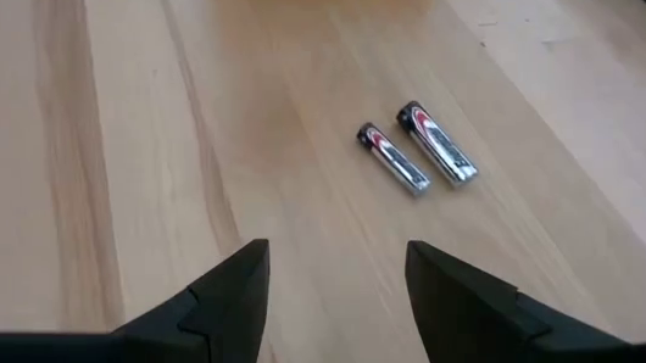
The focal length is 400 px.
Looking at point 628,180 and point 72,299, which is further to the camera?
point 628,180

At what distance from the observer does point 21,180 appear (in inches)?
6.03

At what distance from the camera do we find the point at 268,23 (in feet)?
0.771

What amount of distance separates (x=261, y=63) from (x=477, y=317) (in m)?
0.179

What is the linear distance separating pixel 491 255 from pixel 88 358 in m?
0.171

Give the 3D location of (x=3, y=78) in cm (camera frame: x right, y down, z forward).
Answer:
(-15.3, -4.9, 17.9)

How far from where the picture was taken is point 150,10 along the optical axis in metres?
0.223

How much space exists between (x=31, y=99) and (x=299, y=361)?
16.7 cm

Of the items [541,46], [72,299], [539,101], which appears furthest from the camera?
[541,46]

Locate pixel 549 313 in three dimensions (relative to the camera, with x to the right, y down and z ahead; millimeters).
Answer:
(38, 22, 67)

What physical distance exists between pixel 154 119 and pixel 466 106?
16.6cm

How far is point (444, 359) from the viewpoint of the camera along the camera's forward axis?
0.279ft

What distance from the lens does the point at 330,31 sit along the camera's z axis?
24.2 centimetres

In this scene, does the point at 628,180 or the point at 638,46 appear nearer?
the point at 628,180

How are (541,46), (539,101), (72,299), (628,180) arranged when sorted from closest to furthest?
(72,299), (628,180), (539,101), (541,46)

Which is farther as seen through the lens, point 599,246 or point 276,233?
point 599,246

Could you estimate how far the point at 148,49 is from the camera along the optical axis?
0.206m

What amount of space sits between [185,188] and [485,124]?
0.161 meters

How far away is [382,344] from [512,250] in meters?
0.077

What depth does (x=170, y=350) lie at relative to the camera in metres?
0.044

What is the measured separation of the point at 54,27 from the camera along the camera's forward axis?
0.203m

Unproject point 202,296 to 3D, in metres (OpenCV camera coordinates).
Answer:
(-0.021, 0.021, 0.069)

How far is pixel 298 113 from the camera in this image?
20.0 centimetres
